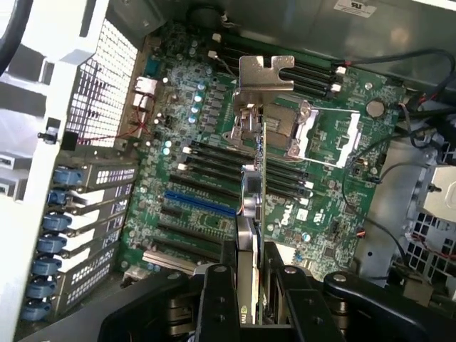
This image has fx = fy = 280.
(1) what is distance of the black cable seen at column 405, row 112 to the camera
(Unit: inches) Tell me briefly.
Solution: Estimated at 11.7 inches.
